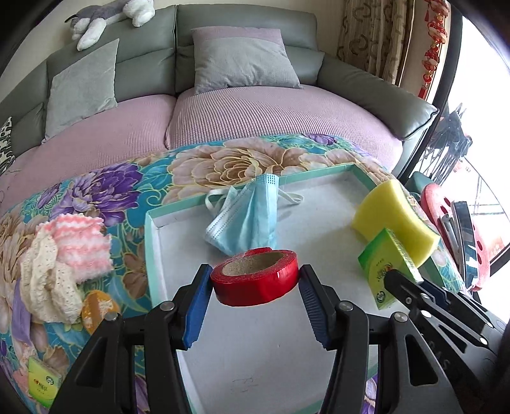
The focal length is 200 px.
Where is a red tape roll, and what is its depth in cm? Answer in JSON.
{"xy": [257, 276], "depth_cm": 9.4}
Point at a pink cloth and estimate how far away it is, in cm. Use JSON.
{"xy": [248, 111], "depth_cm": 44.0}
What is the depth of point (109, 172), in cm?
27.4
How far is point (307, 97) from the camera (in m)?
0.554
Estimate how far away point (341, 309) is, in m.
0.069
